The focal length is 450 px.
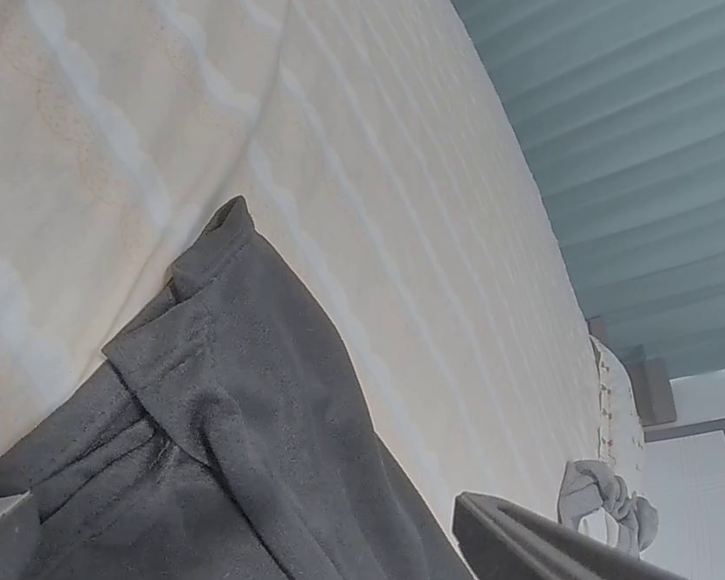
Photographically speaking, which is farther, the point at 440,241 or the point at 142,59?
the point at 440,241

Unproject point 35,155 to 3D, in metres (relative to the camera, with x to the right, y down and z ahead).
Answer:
(-0.106, -0.046, 0.121)

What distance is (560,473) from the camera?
0.69 metres

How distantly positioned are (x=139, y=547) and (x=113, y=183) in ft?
0.42

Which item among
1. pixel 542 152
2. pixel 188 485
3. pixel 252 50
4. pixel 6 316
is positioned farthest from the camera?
pixel 542 152

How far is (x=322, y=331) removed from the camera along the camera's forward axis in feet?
0.69

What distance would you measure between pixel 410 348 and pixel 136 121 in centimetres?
22.8

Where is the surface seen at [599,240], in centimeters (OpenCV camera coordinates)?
(90.2, -17.9, 168.1)

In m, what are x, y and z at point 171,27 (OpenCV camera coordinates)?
(-0.088, -0.131, 0.189)

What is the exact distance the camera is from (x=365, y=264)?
0.957ft

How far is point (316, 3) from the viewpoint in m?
0.34

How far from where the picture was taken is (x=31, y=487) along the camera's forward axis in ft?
0.32

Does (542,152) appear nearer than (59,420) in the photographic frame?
No

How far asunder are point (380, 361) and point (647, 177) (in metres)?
1.65

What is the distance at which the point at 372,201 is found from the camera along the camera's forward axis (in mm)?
322

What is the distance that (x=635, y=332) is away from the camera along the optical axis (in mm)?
1831

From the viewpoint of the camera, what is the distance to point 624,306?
178.5 centimetres

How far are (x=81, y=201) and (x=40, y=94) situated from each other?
0.144 feet

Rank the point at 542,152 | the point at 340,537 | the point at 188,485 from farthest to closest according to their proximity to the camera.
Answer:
the point at 542,152
the point at 340,537
the point at 188,485

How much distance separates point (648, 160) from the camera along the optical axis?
1.48m

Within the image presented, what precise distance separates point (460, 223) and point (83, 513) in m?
0.45

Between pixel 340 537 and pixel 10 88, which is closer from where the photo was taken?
pixel 10 88

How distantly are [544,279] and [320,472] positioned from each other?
825 millimetres
